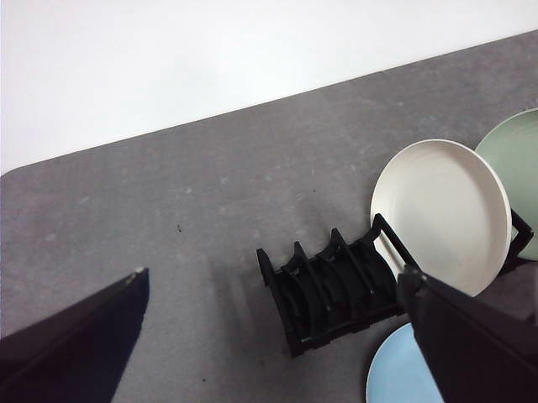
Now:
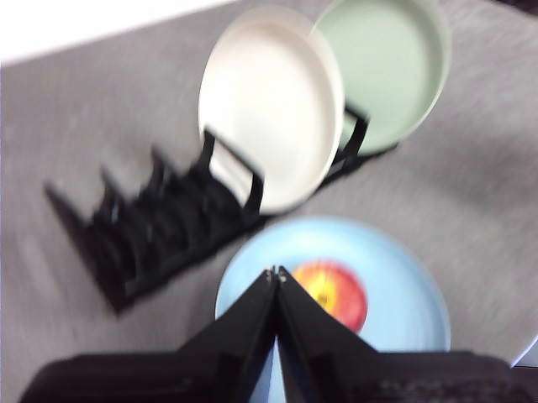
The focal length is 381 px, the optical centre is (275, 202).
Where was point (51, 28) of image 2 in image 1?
[257, 90]
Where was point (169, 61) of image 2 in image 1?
[347, 126]
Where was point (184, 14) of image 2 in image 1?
[364, 75]
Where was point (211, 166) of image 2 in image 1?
[375, 243]
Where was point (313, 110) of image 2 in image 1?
[483, 231]
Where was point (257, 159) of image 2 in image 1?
[420, 252]
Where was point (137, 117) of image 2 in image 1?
[316, 181]
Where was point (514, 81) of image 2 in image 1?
out of view
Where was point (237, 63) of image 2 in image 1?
[417, 168]
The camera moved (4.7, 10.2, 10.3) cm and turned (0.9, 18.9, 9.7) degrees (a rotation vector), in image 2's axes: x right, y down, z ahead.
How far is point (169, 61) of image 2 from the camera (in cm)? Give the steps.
In image 1: (347, 126)
Lens distortion: small
With the camera's turn undone = (347, 126) rotated by (-0.9, -18.9, -9.7) degrees = (207, 132)
Parallax in y = 132 - 61 = 71 px
Pixels from centre = 132 - 202 = -70 px
Depth = (focal length * move down - pixels from centre * move ahead) / parallax = (381 * 10.2 - (-70) * 10.3) / 71 = (3886.2 - (-721)) / 71 = 4607.2 / 71 = 64.9 cm
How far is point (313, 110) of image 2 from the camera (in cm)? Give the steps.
In image 1: (483, 231)
Lens distortion: small
With the camera's turn undone = (483, 231) rotated by (-0.9, -18.9, -9.7) degrees = (343, 212)
Parallax in y = 212 - 110 = 102 px
Pixels from centre = 212 - 202 = 10 px
Depth = (focal length * move down - pixels from centre * move ahead) / parallax = (381 * 10.2 - 10 * 10.3) / 102 = (3886.2 - 103) / 102 = 3783.2 / 102 = 37.1 cm
